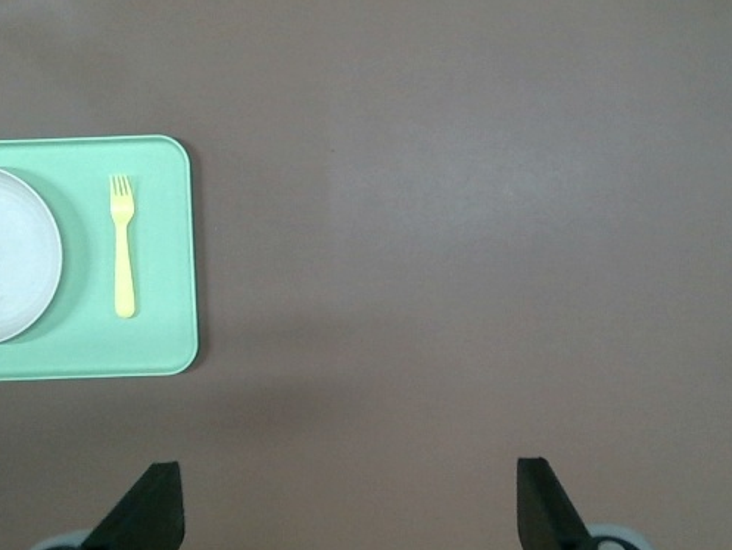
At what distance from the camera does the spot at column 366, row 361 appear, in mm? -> 646 millimetres
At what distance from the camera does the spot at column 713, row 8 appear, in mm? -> 612 millimetres
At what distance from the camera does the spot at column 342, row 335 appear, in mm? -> 646 millimetres
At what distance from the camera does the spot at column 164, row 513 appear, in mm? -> 140 millimetres
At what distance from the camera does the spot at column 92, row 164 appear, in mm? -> 642 millimetres
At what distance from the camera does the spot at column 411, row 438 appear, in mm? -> 649 millimetres
